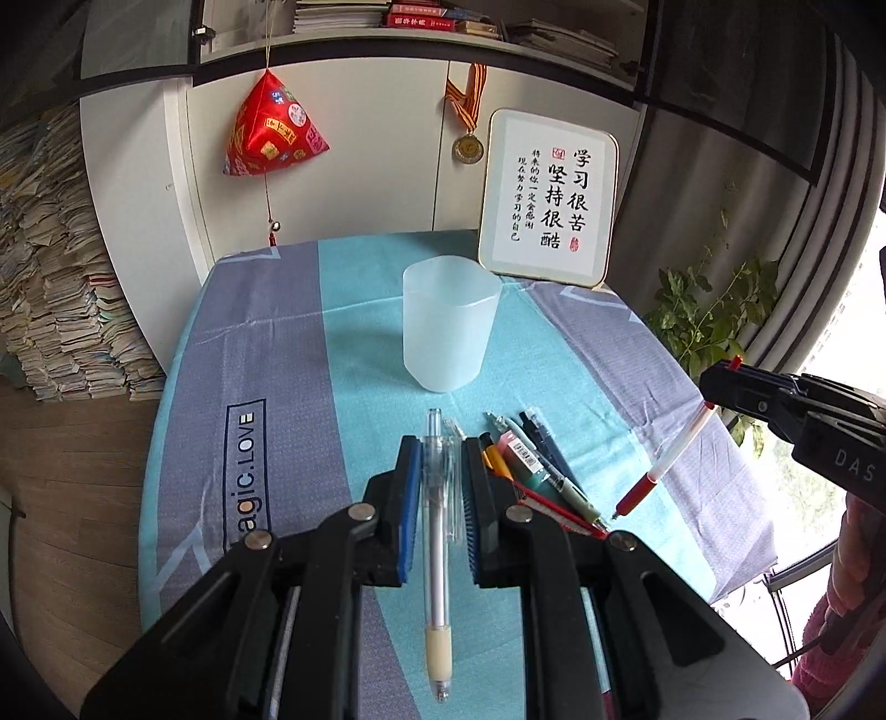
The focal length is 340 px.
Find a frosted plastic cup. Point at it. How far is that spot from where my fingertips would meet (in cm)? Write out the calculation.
Where the fingertips would meet: at (444, 450), depth ≈ 13.1 cm
Frosted plastic cup: at (432, 361), depth ≈ 27.5 cm
Forward = object depth - fingertip depth = 27.5 - 13.1 = 14.4 cm
Right of the fingertips ≈ -1.0 cm
Down from the fingertips ≈ -3.5 cm
Straight-line distance = √(forward² + right² + down²) = √(14.4² + (-1.0)² + (-3.5)²) = 14.9 cm
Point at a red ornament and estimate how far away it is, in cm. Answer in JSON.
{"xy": [272, 136], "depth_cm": 39.0}
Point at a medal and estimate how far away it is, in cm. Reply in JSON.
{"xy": [465, 103], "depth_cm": 54.3}
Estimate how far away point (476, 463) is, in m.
0.10
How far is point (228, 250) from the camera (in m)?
0.62
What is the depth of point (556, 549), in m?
0.07
